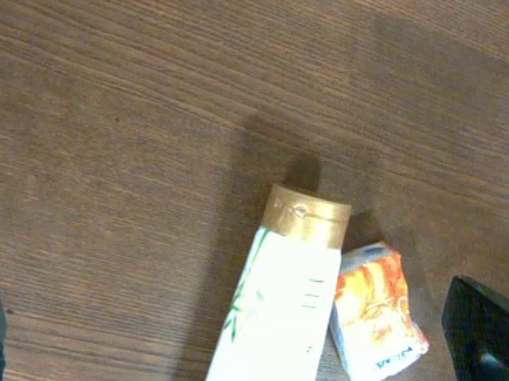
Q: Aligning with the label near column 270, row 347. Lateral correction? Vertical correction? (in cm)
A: Go 2.4 centimeters right and 13.3 centimeters down.
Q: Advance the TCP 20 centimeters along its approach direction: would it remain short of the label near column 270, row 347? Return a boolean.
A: False
